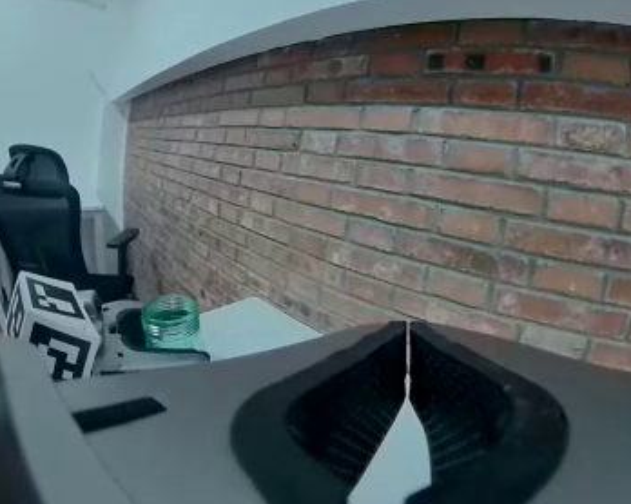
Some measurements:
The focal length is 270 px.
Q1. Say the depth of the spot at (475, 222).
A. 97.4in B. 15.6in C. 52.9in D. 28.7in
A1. B.

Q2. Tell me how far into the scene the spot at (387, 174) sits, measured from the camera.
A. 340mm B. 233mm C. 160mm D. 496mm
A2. D.

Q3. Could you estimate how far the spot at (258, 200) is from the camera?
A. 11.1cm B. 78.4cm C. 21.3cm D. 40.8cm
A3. B.

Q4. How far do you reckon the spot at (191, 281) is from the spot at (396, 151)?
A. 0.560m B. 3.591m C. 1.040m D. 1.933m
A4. C.

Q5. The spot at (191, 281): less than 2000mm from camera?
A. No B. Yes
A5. B.

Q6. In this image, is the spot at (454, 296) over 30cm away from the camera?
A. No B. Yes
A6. B.

